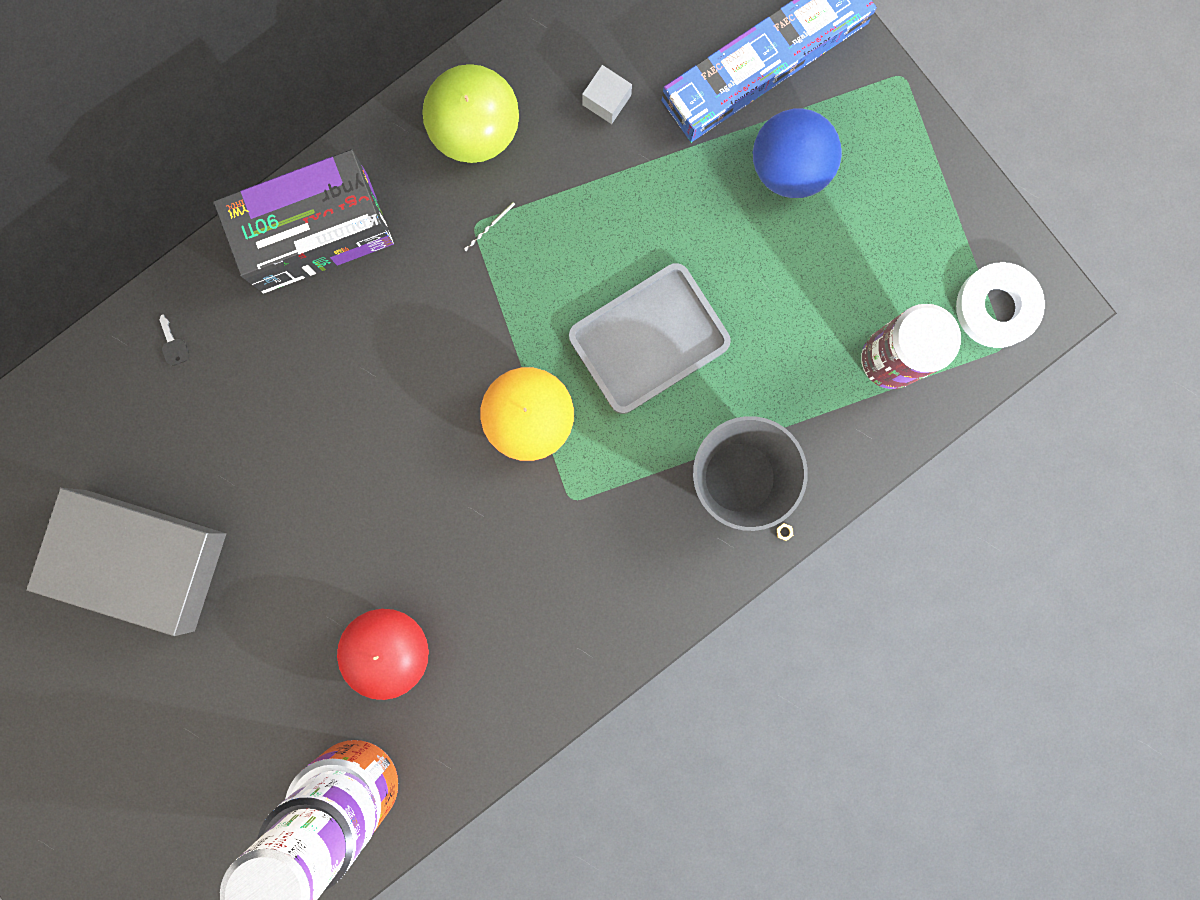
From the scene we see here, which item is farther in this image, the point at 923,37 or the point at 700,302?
the point at 923,37

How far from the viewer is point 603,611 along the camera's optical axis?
121.3 centimetres

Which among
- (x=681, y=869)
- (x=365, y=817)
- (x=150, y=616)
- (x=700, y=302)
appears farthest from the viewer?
(x=681, y=869)

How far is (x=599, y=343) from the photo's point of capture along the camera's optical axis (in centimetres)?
122.3

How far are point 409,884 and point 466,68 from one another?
1114 mm

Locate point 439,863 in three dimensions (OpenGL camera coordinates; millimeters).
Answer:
(-208, -537, -1849)

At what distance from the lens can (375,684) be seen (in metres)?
1.145

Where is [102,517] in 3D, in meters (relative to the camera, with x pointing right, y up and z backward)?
(-0.403, -0.055, -1.152)

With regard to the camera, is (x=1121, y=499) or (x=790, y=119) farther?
(x=1121, y=499)

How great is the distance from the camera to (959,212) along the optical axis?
4.058 feet

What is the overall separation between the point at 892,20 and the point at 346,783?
4.377 feet

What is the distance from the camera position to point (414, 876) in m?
1.848

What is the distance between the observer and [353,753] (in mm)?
1134

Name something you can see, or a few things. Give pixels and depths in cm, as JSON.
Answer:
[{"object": "box", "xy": [760, 60], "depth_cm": 120.3}, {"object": "ball", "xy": [797, 153], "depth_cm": 116.4}]

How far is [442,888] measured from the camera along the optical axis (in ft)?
6.060

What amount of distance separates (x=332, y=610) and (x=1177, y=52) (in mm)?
1406

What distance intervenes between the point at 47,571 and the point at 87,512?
5.7 cm

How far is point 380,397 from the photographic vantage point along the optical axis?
4.011 feet
